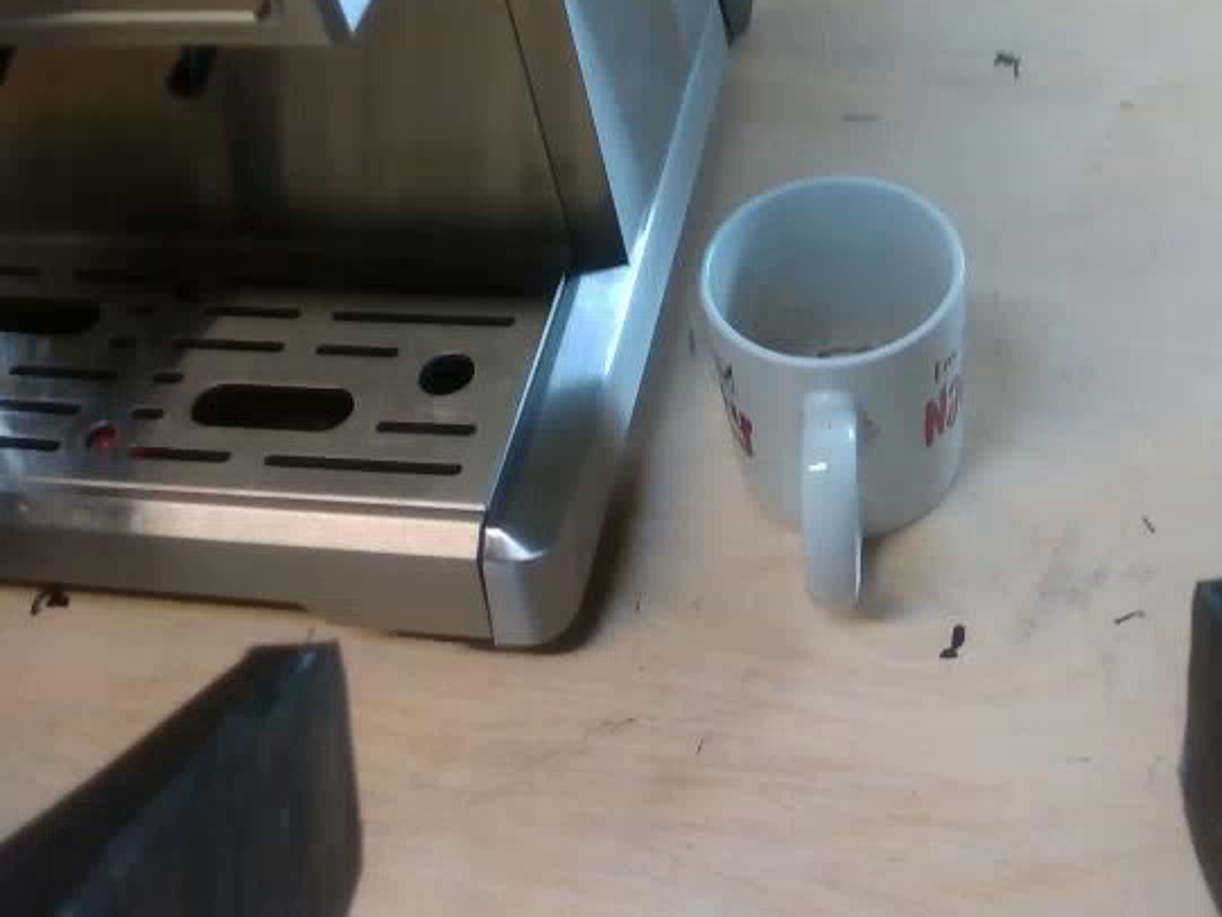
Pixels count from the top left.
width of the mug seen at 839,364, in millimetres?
78 mm
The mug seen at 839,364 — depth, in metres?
0.401 m
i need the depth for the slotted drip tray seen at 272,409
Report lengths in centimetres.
47.0 cm
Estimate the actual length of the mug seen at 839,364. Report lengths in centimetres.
14.0 cm
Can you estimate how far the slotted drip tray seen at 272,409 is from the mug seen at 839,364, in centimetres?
20.0 cm
